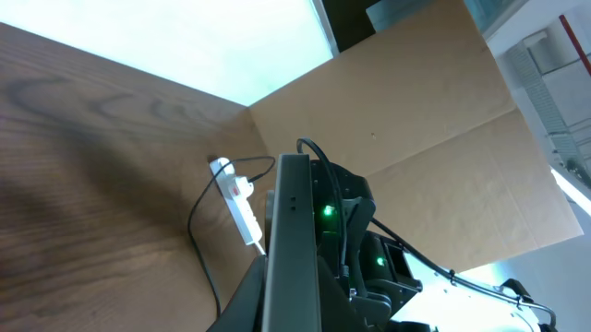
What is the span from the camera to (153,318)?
385mm

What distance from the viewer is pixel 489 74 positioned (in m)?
0.86

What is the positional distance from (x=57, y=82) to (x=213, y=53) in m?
0.33

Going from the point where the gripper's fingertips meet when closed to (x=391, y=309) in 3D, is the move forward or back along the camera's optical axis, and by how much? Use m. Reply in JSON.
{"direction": "forward", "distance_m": 0.178}

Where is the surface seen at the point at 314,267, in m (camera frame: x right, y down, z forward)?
(0.004, 0.025, 0.074)

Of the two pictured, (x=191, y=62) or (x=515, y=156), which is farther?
(x=515, y=156)

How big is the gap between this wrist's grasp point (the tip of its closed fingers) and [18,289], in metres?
0.32

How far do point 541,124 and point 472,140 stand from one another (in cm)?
274.8

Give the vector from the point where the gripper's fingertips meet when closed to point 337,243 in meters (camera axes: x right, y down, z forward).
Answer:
(0.035, 0.032, 0.162)

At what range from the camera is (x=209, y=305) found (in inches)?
19.09

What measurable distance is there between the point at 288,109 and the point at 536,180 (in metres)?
0.80

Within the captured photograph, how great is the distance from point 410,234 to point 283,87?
66.2 centimetres

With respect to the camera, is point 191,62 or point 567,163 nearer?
point 191,62

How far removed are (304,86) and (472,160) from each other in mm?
593

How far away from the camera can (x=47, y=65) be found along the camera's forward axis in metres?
0.40

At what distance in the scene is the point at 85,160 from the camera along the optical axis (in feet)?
1.29

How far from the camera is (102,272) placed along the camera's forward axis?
1.145ft

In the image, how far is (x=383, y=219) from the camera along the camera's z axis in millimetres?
973

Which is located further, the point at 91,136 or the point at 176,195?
the point at 176,195

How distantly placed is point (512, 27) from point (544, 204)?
1842 millimetres

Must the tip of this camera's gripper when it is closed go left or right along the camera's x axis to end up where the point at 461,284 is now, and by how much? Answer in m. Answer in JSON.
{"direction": "right", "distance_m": 0.179}

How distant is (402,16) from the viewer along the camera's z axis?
0.90m

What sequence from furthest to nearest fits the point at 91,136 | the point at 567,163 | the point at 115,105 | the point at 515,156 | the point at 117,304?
the point at 567,163, the point at 515,156, the point at 115,105, the point at 91,136, the point at 117,304

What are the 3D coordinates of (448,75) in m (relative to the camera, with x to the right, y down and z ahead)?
(0.447, -0.271, 0.884)

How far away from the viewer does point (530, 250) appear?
0.88 m

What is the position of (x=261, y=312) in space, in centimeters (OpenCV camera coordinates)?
(-0.8, 3.2, 6.5)

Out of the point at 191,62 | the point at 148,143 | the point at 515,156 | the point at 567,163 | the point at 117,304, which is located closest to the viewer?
the point at 117,304
